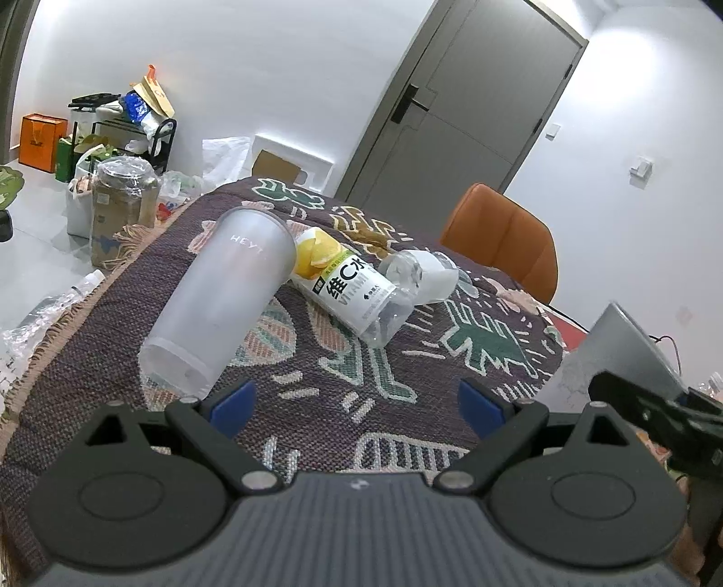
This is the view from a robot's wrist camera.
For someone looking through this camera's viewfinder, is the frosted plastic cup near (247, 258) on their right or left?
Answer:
Left
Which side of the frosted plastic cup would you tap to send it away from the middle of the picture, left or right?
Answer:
Right
